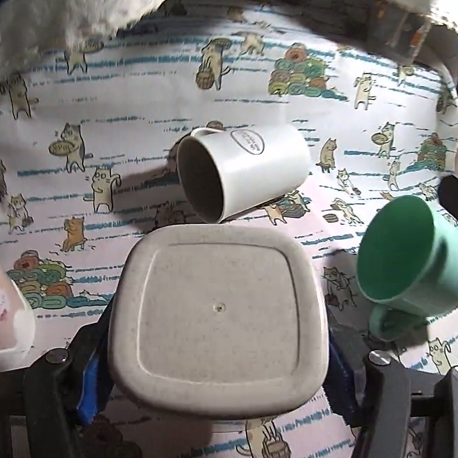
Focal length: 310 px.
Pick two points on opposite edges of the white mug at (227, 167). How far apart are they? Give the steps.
True span ≈ 12.9 cm
Edge pixels: (183, 187), (302, 136)
Span in pixels = √((302 - 183)² + (187 - 136)²) = 129 px
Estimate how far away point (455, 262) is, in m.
0.179
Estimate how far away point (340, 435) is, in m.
0.161
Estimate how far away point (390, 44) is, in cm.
29.7
